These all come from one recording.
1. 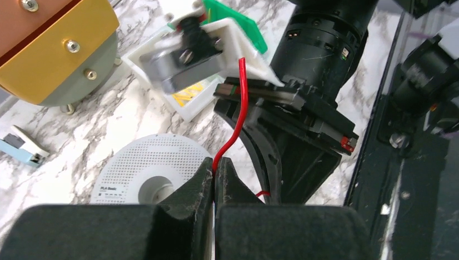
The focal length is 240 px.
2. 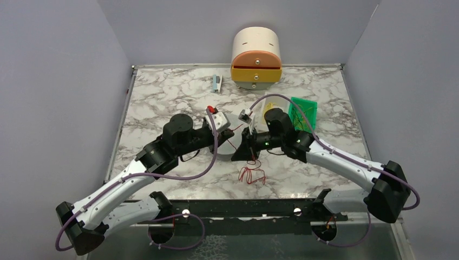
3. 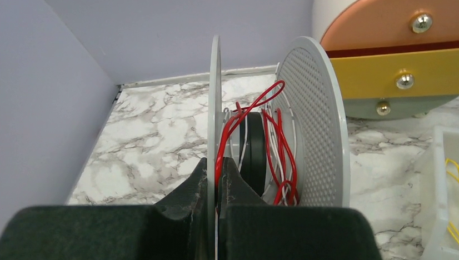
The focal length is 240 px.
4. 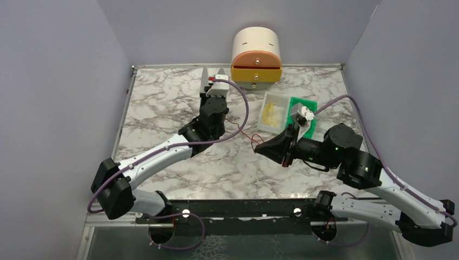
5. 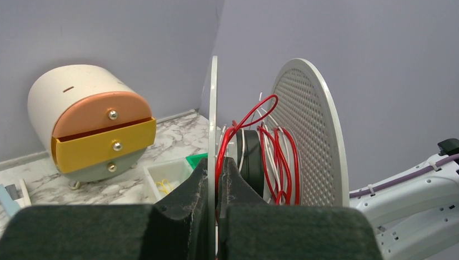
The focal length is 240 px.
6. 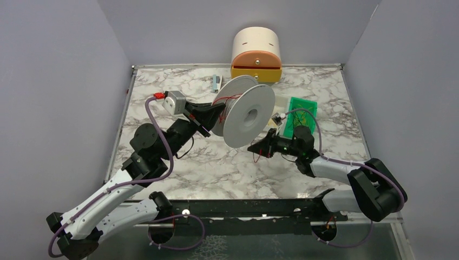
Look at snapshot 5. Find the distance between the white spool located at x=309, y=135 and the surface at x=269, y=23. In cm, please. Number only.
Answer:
73.7
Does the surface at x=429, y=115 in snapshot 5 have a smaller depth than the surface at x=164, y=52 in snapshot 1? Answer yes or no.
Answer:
No
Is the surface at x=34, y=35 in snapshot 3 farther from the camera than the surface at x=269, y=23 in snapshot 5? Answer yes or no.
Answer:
No
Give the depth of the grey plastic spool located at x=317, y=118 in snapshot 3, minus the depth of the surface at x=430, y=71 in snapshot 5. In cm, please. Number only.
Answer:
-42.2
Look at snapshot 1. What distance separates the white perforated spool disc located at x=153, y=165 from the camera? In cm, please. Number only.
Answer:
37.5
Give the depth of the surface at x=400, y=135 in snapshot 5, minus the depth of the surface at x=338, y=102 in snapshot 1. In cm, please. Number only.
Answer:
16.7
